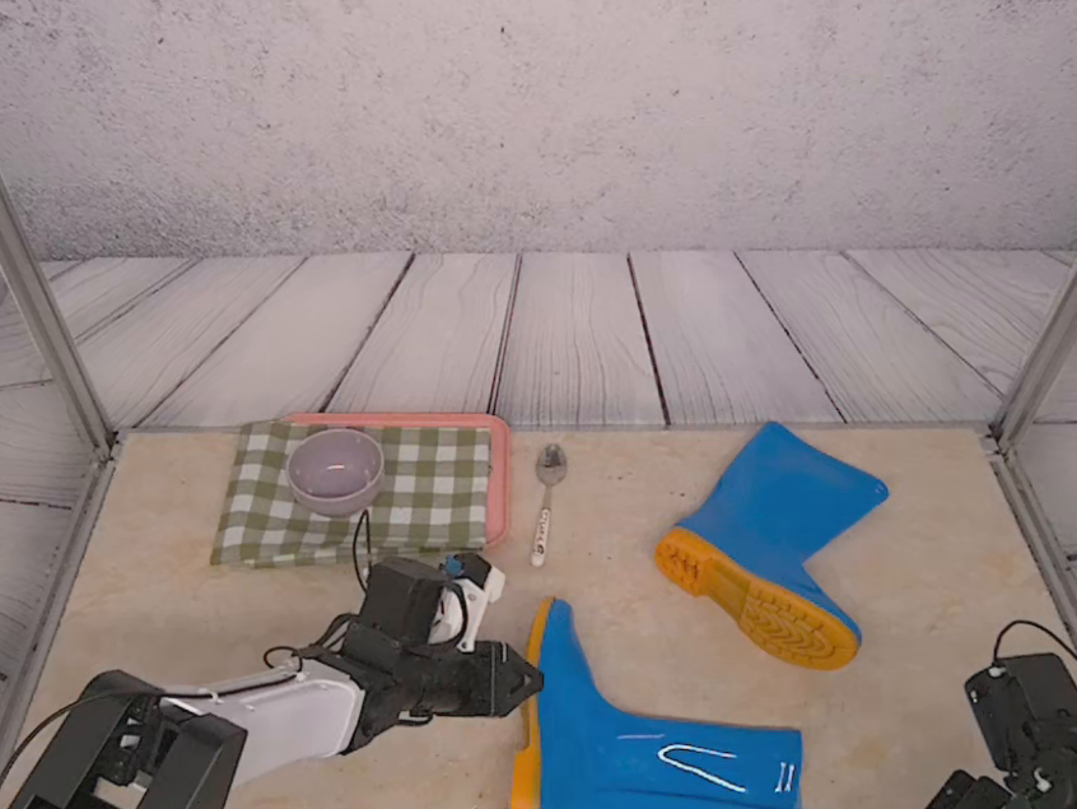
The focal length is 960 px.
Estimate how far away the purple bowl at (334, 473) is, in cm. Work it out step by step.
Edge pixels: (285, 473), (383, 473)
True size ≈ 11.4 cm
Apparent size = 383 − 285 = 98 px
Distance from the camera = focal length × true size / apparent size = 960 × 11.4 / 98 = 111.7 cm
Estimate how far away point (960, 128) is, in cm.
96.5
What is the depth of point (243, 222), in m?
1.047
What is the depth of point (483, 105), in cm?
94.9
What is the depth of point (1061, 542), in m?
1.176
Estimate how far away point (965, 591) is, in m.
1.076
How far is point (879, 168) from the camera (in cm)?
100.2
